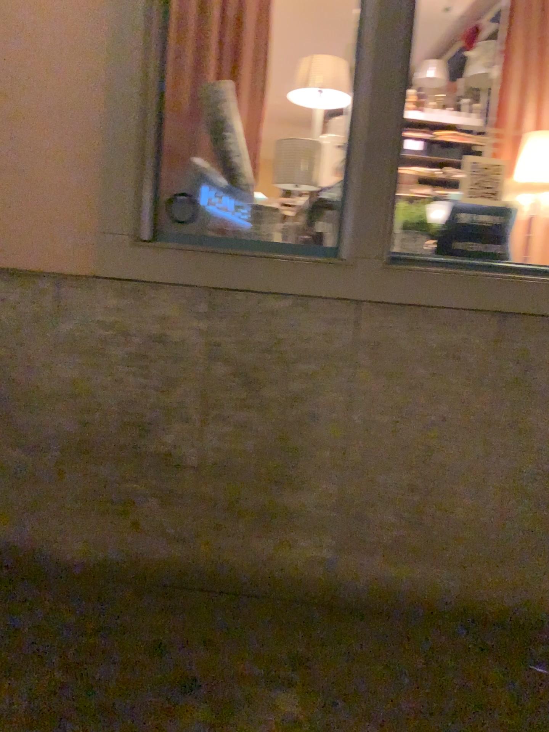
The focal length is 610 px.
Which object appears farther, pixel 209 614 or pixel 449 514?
pixel 449 514

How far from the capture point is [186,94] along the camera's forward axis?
9.22ft

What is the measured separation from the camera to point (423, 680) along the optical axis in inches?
86.4

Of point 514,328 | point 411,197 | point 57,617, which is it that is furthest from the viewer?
point 411,197

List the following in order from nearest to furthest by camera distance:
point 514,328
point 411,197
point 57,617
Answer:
point 57,617 < point 514,328 < point 411,197

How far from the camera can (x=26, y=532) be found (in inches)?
98.7

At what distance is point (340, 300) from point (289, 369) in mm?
354

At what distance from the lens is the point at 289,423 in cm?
253

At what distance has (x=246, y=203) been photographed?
2676 millimetres

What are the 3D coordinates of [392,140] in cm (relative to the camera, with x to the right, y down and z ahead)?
(48, -88, 247)

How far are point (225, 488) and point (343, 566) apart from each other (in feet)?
1.99

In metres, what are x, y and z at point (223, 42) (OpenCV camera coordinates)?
(-0.24, -1.48, 2.87)

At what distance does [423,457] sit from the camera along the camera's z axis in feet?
8.48

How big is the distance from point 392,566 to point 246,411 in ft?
3.02

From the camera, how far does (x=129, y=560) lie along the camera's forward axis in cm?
255

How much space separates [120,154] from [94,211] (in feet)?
0.81

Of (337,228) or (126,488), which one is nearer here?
(126,488)

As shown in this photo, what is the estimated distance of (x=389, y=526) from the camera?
8.52 feet

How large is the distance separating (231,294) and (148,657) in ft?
4.49

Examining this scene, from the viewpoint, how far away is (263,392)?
8.26 ft

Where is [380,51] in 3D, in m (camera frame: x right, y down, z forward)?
(0.42, -1.21, 2.41)

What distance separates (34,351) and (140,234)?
634mm

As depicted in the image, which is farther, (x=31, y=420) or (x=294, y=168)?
(x=294, y=168)
